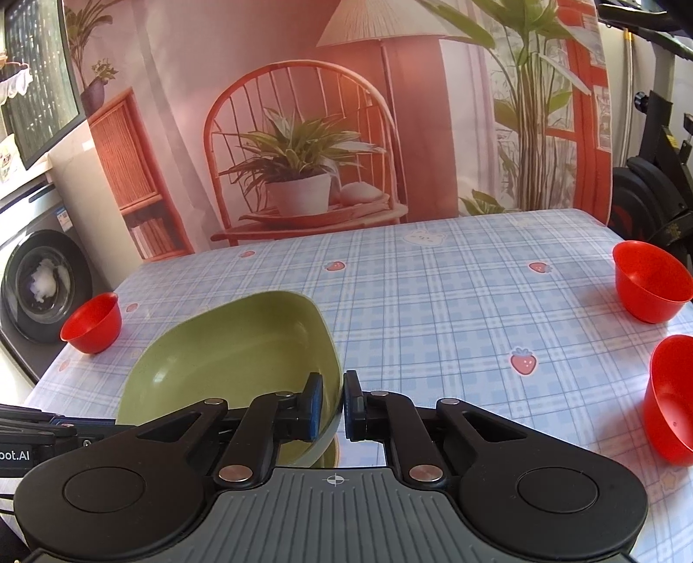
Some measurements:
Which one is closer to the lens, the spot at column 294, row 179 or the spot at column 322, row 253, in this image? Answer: spot at column 322, row 253
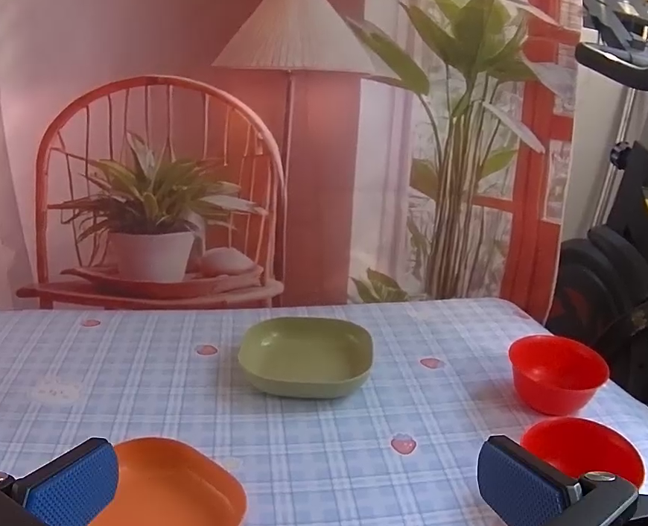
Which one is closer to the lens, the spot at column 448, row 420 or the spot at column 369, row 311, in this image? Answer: spot at column 448, row 420
